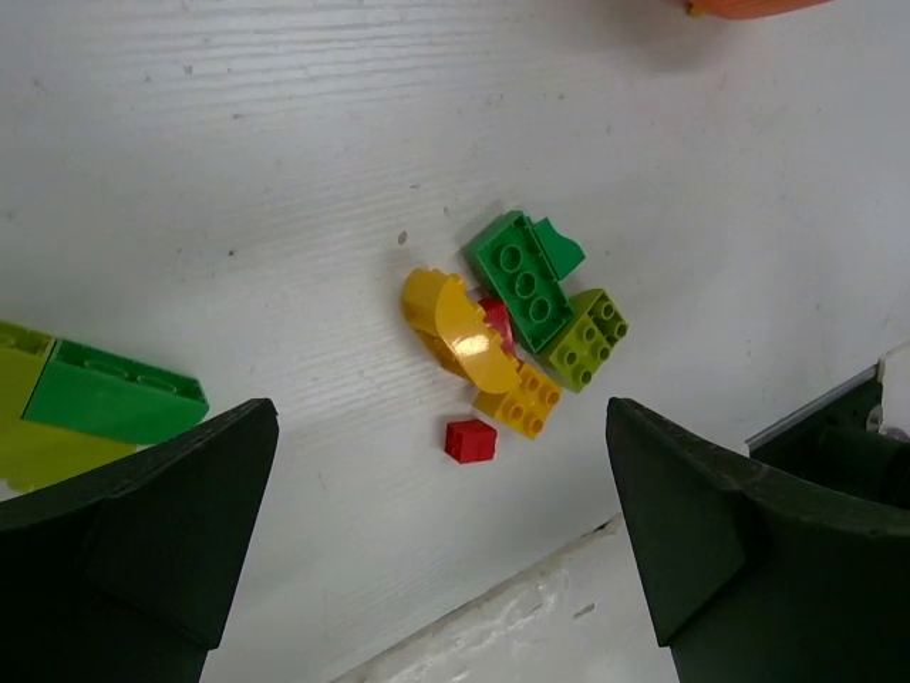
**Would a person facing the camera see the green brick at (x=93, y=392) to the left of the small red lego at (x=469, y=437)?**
no

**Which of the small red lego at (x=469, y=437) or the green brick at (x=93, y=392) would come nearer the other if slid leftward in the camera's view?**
the small red lego

